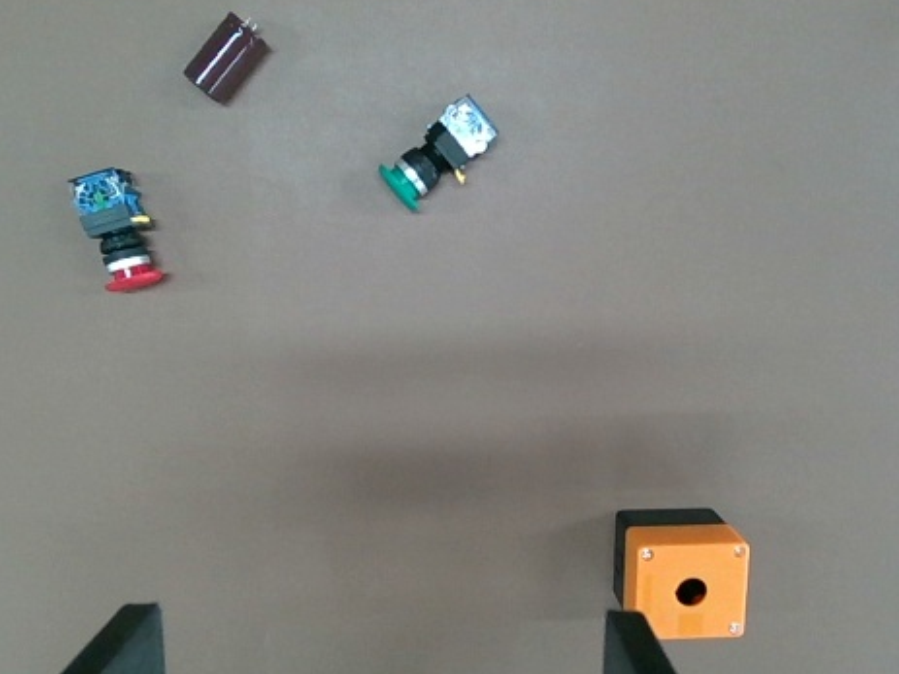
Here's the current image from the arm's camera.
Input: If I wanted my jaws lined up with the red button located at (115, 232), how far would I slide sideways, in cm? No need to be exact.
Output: Roughly 20 cm to the left.
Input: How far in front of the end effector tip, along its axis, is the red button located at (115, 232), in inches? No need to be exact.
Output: The red button located at (115, 232): 14 in.
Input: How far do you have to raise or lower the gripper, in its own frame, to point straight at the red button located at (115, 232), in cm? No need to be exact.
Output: You'd move 10 cm up.
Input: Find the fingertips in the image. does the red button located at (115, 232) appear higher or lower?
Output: In the image, the red button located at (115, 232) appears higher than the fingertips.
